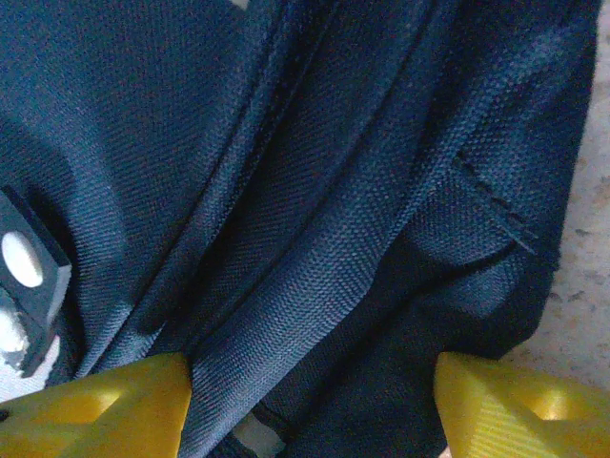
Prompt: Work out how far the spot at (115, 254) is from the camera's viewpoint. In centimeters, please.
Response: Roughly 10.2 centimeters

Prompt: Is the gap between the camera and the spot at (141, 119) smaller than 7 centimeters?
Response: No

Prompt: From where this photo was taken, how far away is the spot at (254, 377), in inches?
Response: Roughly 3.4 inches

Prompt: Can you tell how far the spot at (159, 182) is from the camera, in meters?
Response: Roughly 0.093 meters

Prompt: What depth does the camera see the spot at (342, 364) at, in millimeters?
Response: Roughly 96 millimeters

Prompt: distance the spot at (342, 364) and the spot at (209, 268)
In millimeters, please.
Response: Roughly 42 millimeters

